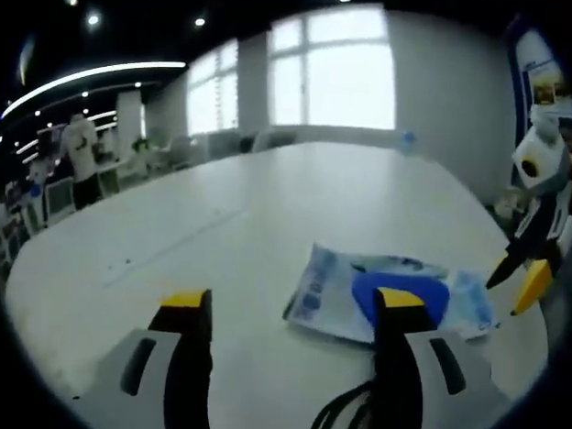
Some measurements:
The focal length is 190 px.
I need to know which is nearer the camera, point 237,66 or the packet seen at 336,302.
The packet seen at 336,302, I think.
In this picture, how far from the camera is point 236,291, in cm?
Somewhere near 18.9 centimetres.
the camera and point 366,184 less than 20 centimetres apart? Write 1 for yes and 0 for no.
0
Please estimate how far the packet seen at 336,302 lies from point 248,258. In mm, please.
Best guess: 127 millimetres.
